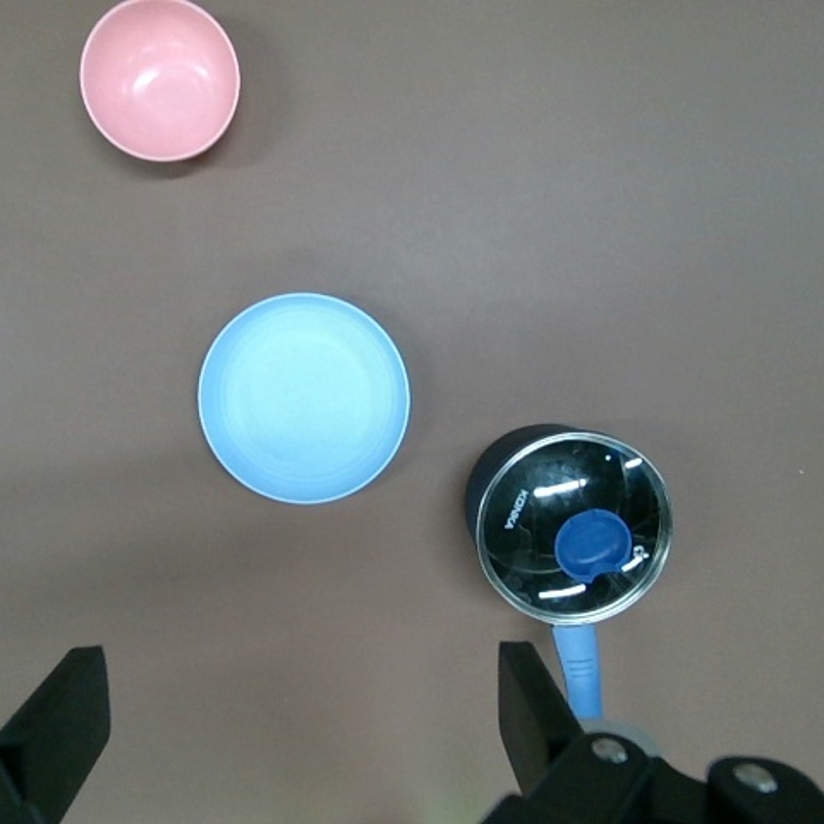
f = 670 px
Quick check: the blue plate wider than 30 centimeters? True or false?
False
